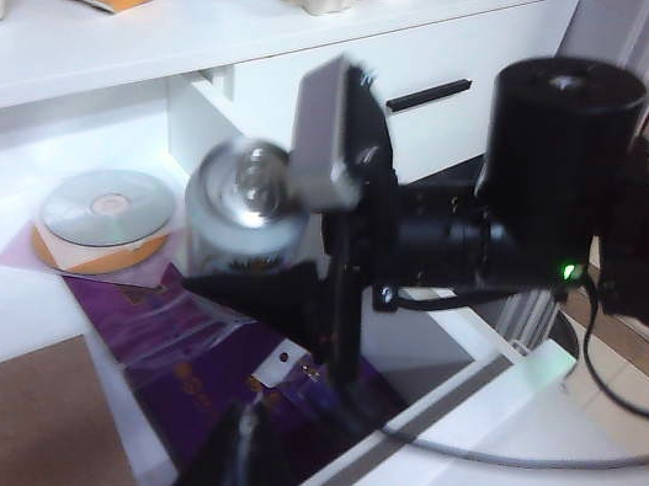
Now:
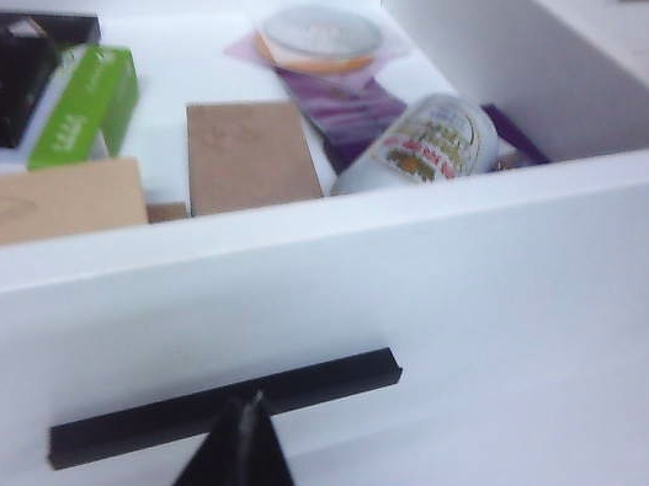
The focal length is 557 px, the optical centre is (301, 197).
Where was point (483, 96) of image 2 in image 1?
hidden
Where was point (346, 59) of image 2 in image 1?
[140, 244]
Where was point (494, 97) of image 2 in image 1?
hidden
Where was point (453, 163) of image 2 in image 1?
hidden
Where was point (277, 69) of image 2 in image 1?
[62, 276]
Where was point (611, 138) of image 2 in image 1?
[391, 335]
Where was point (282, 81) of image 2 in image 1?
[69, 293]
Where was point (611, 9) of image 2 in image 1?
hidden
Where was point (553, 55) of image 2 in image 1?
hidden
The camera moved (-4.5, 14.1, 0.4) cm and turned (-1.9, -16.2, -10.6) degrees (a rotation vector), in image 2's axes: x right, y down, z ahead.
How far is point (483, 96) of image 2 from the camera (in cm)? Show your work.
Same point in image 1: hidden, so can't triangulate
Estimated depth ≈ 47.7 cm
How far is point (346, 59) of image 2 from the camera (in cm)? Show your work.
Same point in image 1: (140, 244)
Lens distortion: small
Corrected for the turn = (140, 244) rotated by (1.9, 16.2, 10.6) degrees = (297, 209)
Disparity in y = 209 - 59 = 150 px
Pixels from centre = 209 - 197 = 12 px
Depth = (focal length · move down - pixels from centre · move ahead) / disparity = (557 · 14.1 - 12 · 0.4) / 150 = (7853.7 - 4.8) / 150 = 7848.9 / 150 = 52.3 cm
